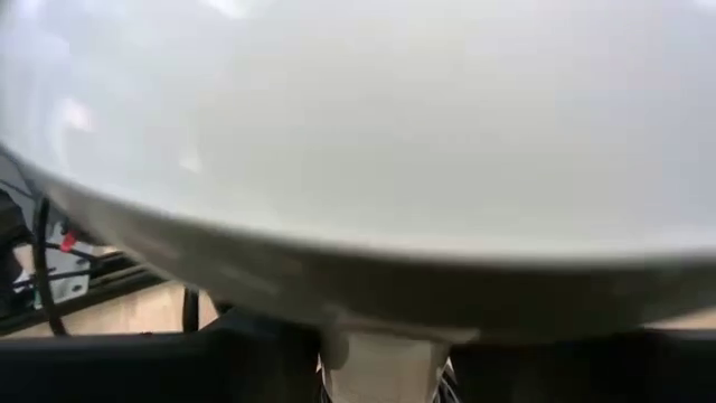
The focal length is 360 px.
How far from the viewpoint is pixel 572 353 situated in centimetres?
4.9

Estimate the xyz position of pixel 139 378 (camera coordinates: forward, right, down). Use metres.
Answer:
(0.036, -0.022, 0.018)

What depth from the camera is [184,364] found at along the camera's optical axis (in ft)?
0.116

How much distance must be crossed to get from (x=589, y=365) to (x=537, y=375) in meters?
0.012

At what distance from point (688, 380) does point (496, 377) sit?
0.035 m

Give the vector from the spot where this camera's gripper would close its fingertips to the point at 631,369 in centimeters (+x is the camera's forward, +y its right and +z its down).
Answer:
(-7.1, 1.8, -0.1)

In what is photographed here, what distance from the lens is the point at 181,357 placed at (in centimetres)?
3.5

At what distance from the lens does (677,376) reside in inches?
1.43

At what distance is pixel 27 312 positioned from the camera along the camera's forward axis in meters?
0.385

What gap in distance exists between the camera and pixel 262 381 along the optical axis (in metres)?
0.049

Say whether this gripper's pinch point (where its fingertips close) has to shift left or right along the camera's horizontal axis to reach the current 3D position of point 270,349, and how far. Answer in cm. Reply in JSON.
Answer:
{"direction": "left", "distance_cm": 2.3}

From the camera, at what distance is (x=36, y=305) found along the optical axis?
1.279 ft

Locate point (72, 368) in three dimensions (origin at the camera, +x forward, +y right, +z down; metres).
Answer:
(0.035, -0.028, 0.017)

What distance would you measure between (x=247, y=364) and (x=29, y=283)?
0.502 meters

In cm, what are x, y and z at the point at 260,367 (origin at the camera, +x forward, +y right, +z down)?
(4.8, -1.3, 2.2)

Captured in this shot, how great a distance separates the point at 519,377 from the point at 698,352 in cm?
2.9

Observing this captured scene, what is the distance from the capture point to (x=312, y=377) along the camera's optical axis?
0.255 feet

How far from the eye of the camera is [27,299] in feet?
1.283
